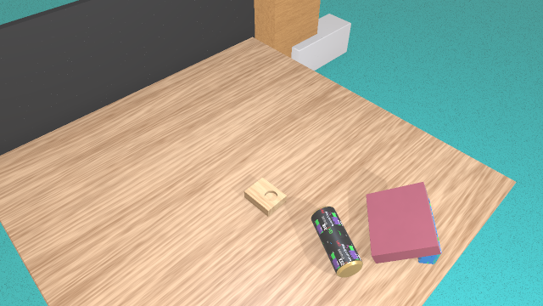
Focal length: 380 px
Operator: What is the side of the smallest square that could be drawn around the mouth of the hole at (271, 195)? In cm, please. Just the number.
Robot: 2.8
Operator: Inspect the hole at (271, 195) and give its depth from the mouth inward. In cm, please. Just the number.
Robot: 0.7
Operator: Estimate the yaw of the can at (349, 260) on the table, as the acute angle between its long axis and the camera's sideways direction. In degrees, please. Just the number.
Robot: 72
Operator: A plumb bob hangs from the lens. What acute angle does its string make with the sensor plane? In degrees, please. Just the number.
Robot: 46
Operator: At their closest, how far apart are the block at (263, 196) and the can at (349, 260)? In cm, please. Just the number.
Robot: 7.5
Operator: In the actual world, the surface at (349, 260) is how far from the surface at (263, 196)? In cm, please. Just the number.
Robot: 23.1
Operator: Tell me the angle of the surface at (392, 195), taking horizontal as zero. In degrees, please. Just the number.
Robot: 28
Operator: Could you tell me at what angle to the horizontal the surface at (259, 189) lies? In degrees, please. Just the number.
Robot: 0
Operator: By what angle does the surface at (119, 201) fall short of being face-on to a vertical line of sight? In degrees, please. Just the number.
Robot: 0
